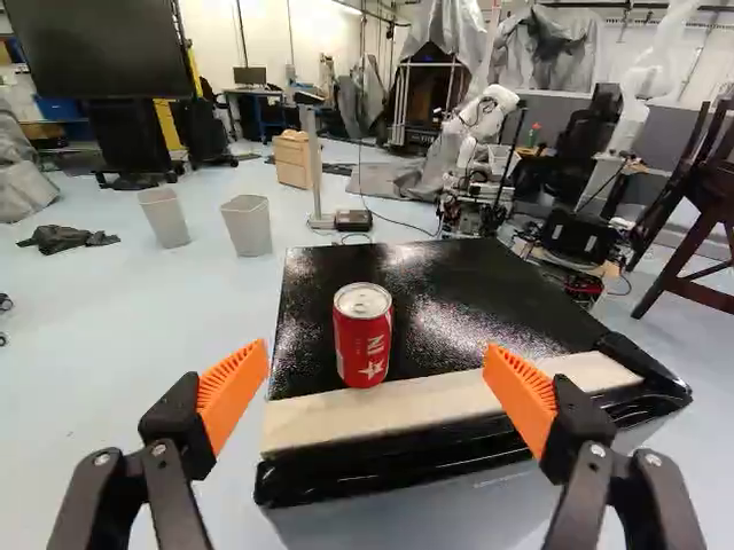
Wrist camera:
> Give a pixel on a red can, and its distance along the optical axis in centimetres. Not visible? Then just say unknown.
<364, 335>, 25 cm
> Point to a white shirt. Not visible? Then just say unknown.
unknown
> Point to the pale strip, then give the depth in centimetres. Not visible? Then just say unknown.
<443, 403>, 29 cm
